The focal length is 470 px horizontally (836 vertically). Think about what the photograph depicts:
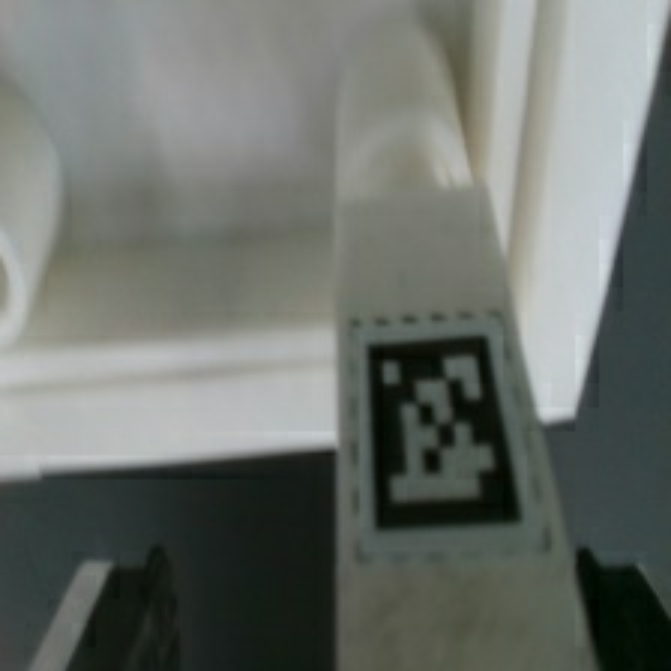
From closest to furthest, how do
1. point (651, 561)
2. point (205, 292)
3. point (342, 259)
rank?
point (342, 259)
point (205, 292)
point (651, 561)

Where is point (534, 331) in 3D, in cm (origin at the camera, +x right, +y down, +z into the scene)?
(5.3, 0.0, 12.8)

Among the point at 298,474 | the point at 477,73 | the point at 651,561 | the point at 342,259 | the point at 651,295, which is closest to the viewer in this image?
the point at 342,259

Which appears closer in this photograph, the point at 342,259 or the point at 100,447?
the point at 342,259

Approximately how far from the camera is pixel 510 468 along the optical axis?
66 mm

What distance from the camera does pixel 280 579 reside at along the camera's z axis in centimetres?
23.0

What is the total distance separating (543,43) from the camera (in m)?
0.097

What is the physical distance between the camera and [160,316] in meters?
0.134

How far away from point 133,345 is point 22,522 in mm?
122

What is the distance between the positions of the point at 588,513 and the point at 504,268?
0.158 m

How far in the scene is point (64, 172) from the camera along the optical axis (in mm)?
136

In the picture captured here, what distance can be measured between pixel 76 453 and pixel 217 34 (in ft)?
0.277

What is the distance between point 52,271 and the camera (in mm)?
145

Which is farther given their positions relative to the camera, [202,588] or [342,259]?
[202,588]

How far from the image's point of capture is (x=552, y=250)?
11.8cm

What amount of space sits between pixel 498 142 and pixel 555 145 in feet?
0.042

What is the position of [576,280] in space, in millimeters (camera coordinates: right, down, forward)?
(60, -7, 121)

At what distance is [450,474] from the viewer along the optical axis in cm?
6.2

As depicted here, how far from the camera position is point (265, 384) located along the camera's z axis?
134 mm

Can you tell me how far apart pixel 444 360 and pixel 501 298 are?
1.3cm

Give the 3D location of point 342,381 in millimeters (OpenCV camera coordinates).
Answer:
(0, 5, 76)

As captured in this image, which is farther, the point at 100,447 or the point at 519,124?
the point at 100,447
